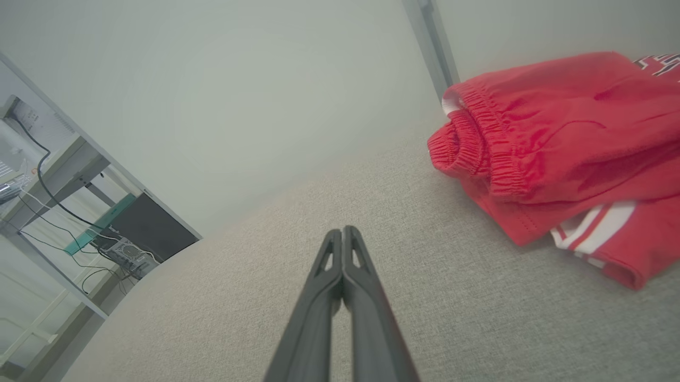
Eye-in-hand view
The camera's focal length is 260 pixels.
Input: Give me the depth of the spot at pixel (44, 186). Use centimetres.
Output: 84.6 cm or so.
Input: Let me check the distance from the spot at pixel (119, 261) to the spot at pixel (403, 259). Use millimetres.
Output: I'd say 1507 mm.
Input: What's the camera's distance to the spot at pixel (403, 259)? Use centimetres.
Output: I'd say 23.1 cm.
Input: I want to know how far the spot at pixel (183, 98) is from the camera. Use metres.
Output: Looks like 0.742 m.
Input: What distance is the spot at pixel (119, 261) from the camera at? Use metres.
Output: 1.229 m from the camera.
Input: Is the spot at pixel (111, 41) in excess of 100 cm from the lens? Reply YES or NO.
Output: NO
